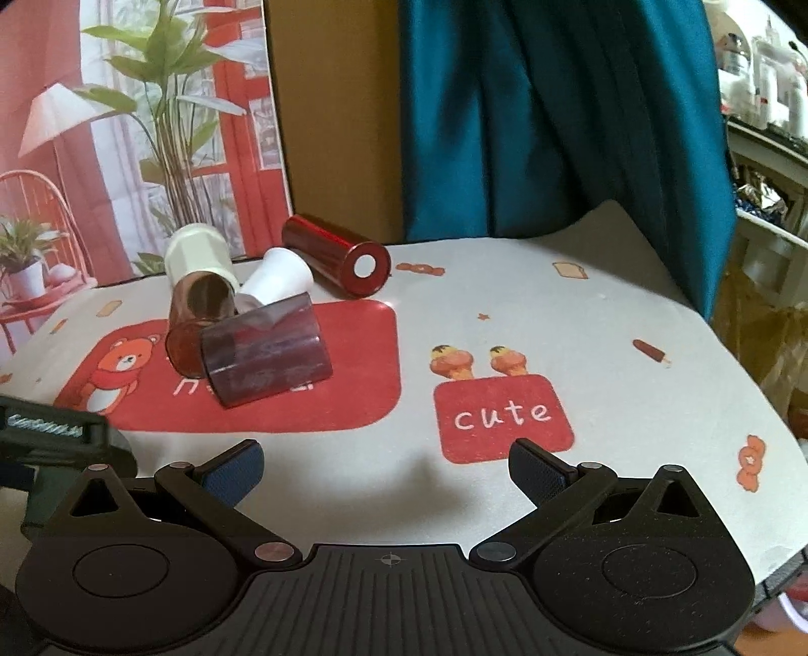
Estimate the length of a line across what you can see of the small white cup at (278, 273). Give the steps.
Actual size ≈ 6.9 cm
Opposite edges: (242, 285), (307, 264)
Size in pixels = sqrt((307 - 242)^2 + (285 - 264)^2) = 68 px
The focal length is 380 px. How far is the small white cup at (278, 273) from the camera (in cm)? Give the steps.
Distance from the camera = focal length * actual size / size in pixels = 380 * 6.9 / 68 = 38.6 cm
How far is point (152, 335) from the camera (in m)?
0.386
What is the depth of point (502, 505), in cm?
20.4
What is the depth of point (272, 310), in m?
0.280
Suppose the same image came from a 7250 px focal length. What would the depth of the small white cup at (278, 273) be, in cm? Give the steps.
Distance from the camera = focal length * actual size / size in pixels = 7250 * 6.9 / 68 = 735.7 cm
